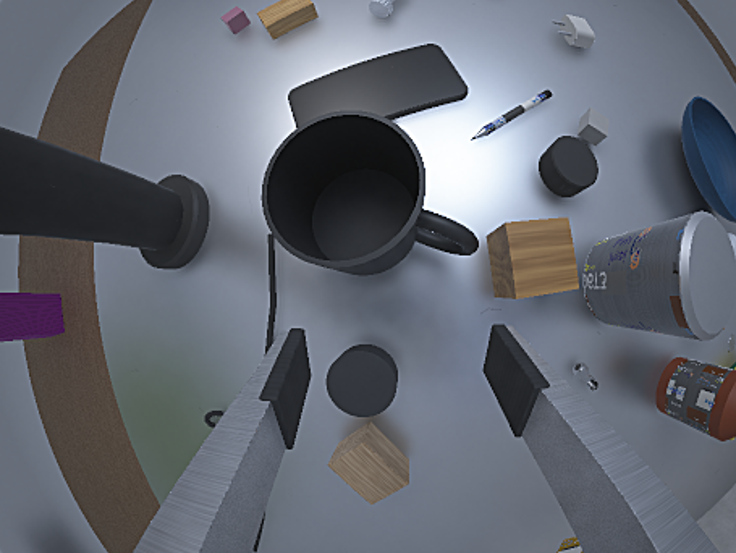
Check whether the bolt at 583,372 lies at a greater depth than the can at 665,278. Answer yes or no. yes
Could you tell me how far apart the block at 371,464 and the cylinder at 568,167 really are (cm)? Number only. 25.5
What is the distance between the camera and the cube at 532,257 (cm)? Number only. 15.6
